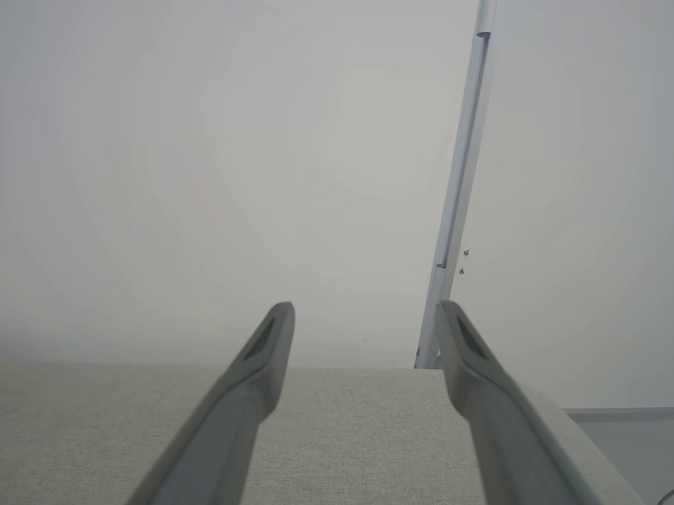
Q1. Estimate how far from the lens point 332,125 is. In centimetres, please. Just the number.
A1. 51.0

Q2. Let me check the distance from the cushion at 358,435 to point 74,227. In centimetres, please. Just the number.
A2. 50.3

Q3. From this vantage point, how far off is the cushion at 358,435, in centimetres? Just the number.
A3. 35.6

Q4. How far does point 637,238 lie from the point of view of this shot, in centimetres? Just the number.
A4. 66.4

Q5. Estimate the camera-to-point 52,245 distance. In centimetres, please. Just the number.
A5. 53.6

